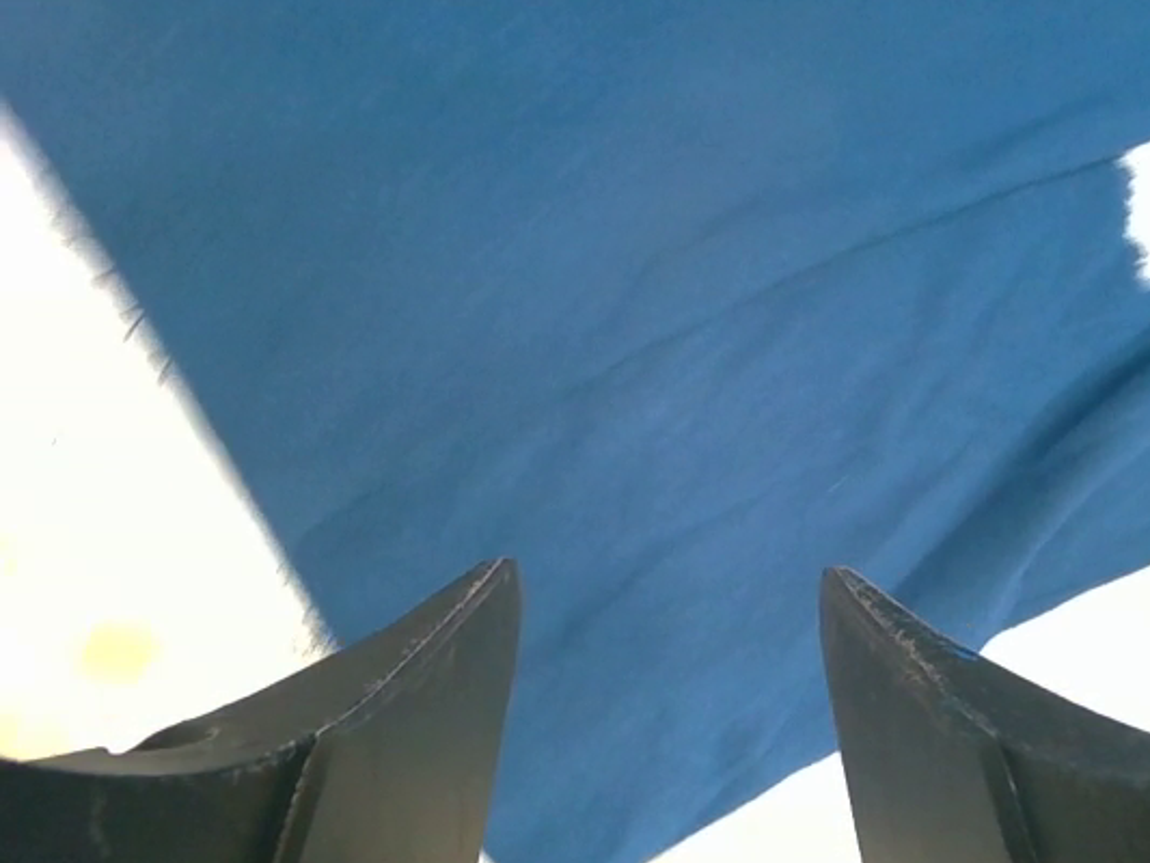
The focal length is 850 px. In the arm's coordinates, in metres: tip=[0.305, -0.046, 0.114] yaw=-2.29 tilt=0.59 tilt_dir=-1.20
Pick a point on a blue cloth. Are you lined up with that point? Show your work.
Blue cloth: at (682, 283)
Going straight down, the gripper lands at: (571, 434)
Gap right in the image: about 0.032 m
Gap up in the image: about 0.040 m
Image right, in the arm's axes = (cos(yaw), sin(yaw)) = (cos(-2.29), sin(-2.29)) = (-0.659, -0.752)
Image up, in the arm's axes = (-sin(yaw), cos(yaw)) = (0.752, -0.659)
Move = gap right * image right + gap up * image up = 0.032 * (-0.659, -0.752) + 0.040 * (0.752, -0.659) = (0.009, -0.050) m
Target = tip + move = (0.305, -0.046) + (0.009, -0.050) = (0.314, -0.096) m
Length of the move = sqrt(0.009^2 + (-0.050)^2) = 0.051 m
Lined up (within 0.02 m)? 0.051 >= 0.02, so no
